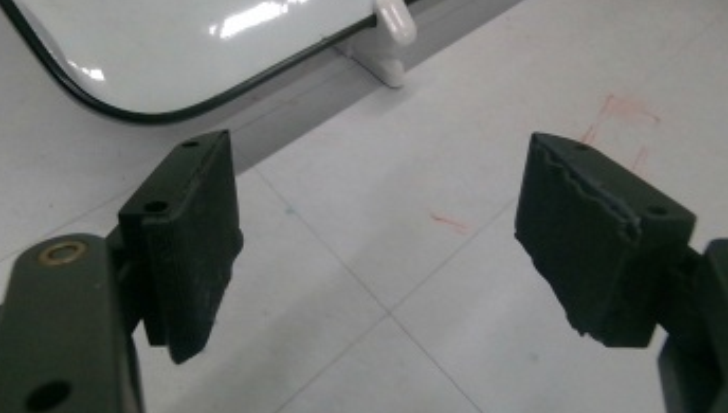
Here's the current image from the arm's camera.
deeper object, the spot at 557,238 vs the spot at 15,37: The spot at 15,37.
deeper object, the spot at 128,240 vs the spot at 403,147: The spot at 403,147.
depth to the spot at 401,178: 0.179 m.
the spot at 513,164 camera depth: 0.189 m.
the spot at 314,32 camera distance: 0.165 m.
